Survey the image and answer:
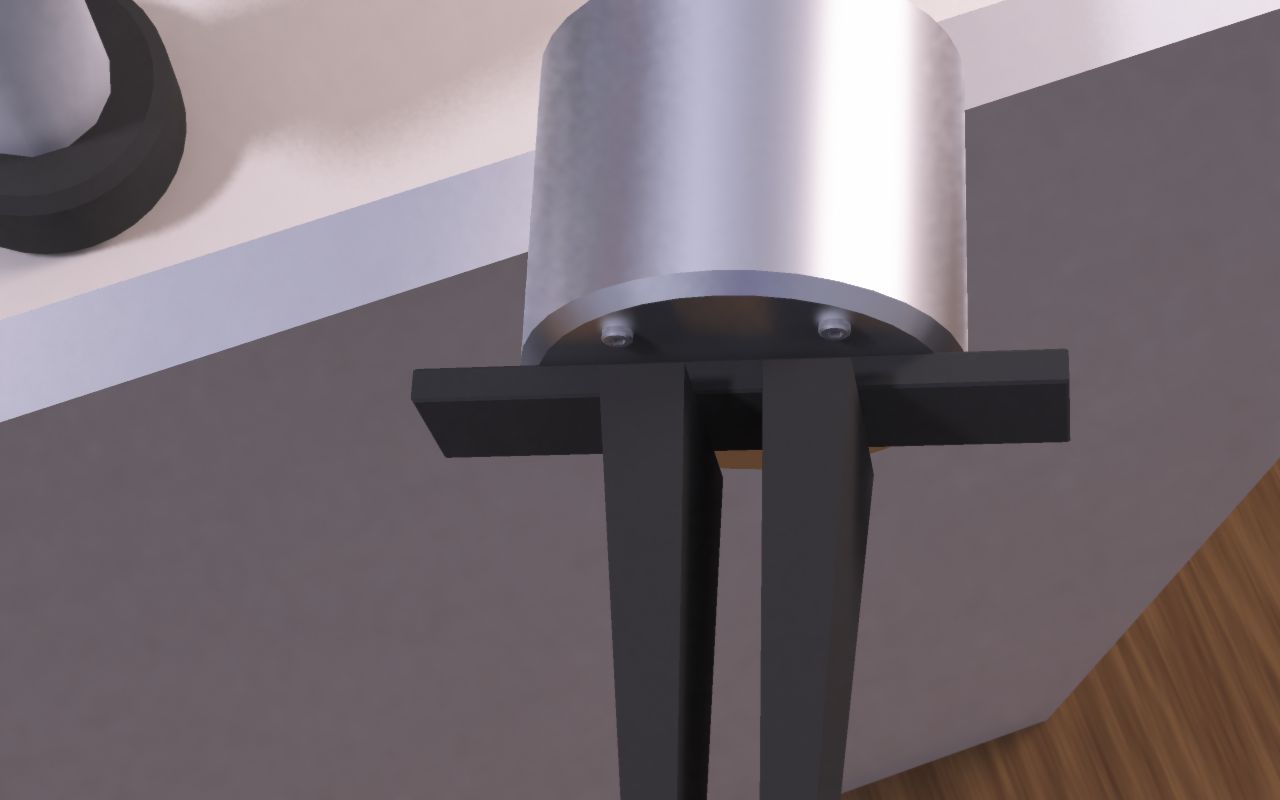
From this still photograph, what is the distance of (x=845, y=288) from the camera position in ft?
1.235

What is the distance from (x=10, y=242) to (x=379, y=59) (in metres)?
0.115

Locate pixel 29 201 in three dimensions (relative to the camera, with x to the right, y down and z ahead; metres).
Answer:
(-0.161, -0.052, 0.655)

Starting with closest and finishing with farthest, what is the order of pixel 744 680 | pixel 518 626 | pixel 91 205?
pixel 91 205 → pixel 518 626 → pixel 744 680

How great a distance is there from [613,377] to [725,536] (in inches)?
14.63

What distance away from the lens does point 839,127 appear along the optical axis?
386 mm

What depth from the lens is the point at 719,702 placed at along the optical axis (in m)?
1.008

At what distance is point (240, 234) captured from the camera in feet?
2.262

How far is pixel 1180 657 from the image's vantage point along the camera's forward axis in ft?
4.709

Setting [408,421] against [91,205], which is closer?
[408,421]

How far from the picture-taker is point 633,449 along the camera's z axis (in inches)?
14.98

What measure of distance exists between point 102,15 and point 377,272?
0.742 ft

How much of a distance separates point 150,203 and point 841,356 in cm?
33.9

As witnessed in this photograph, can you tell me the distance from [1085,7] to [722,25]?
13.6cm

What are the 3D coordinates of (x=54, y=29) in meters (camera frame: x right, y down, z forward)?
(-0.144, -0.091, 0.610)

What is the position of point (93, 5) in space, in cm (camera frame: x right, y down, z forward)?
(-14.8, -10.7, 67.2)

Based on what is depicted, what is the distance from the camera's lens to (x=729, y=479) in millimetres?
693

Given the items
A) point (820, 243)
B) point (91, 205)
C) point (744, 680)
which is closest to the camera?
point (820, 243)

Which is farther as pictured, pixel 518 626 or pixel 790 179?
pixel 518 626

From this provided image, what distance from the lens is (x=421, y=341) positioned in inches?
20.03

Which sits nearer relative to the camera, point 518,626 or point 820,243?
point 820,243

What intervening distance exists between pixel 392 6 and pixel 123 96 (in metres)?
0.089

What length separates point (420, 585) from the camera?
2.240 ft
